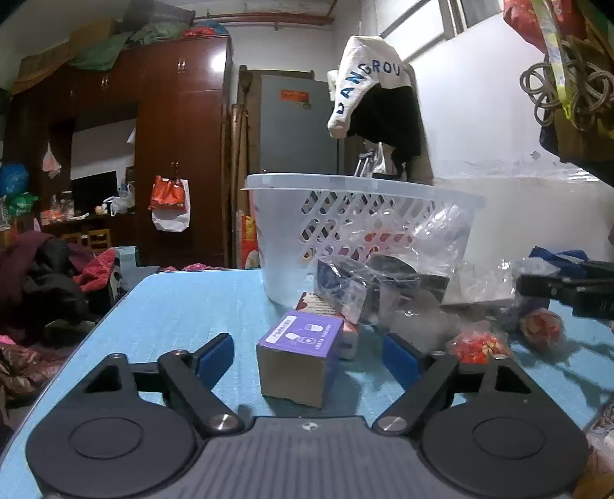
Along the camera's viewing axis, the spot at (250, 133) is 2.6 m out.
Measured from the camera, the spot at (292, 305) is 0.3 m away.
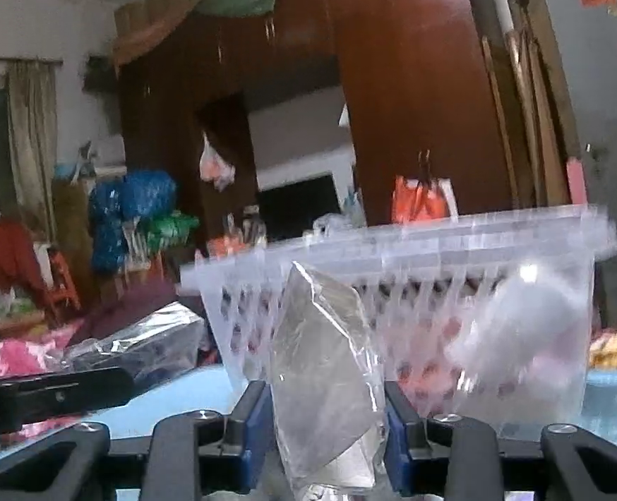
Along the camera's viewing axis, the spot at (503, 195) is 2.3 m out.
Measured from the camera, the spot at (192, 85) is 3.4 m away.
